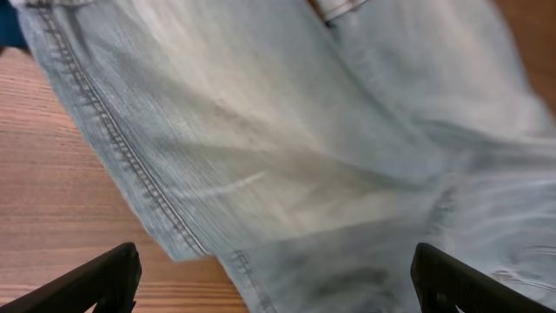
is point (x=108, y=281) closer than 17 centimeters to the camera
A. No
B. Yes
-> B
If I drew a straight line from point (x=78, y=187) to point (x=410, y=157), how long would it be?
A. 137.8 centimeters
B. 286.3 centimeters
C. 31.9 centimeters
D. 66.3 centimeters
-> C
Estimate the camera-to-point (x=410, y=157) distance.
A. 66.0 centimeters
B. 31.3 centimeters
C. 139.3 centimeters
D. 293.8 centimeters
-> B
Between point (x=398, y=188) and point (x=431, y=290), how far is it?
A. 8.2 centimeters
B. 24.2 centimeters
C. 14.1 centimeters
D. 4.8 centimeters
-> B
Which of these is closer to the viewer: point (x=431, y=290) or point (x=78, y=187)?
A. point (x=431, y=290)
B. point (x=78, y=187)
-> A
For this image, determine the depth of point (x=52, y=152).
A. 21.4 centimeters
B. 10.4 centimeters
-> A
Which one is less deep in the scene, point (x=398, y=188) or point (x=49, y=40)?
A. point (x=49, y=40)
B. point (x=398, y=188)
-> A
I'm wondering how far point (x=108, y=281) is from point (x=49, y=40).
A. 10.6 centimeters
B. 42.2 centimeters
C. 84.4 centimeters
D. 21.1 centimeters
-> D
